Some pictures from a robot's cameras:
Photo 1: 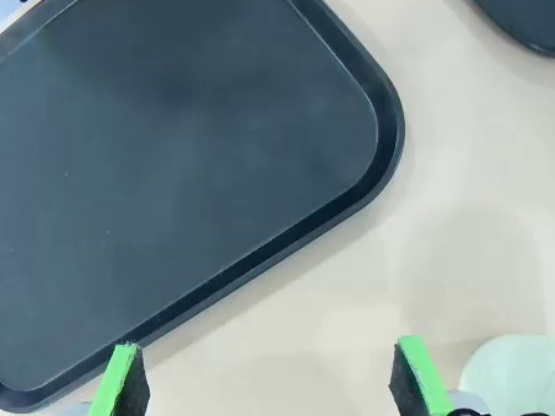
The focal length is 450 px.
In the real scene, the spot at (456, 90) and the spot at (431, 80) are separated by 1.7 cm, point to point.
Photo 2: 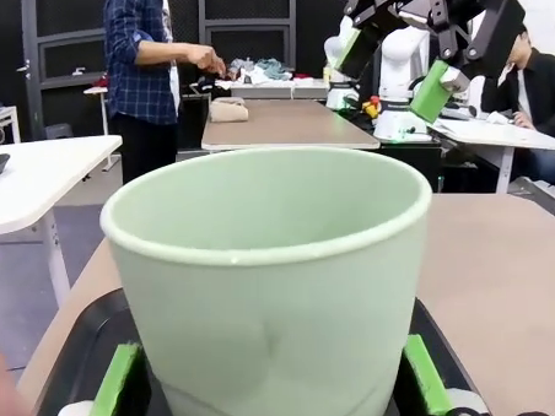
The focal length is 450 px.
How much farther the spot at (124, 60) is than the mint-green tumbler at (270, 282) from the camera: 143.4 cm.
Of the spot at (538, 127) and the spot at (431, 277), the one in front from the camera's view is the spot at (431, 277).
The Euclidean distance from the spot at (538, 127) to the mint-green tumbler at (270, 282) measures 244.4 cm.
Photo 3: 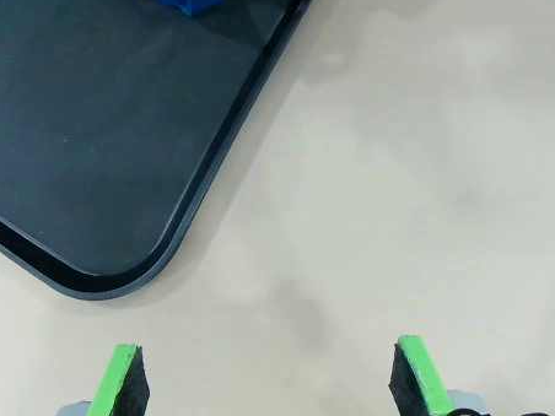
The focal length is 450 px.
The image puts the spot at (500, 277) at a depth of 24.2 cm.
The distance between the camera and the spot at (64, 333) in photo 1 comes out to 25.5 cm.
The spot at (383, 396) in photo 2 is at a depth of 10.4 cm.
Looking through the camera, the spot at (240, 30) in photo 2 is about 424.4 cm away.
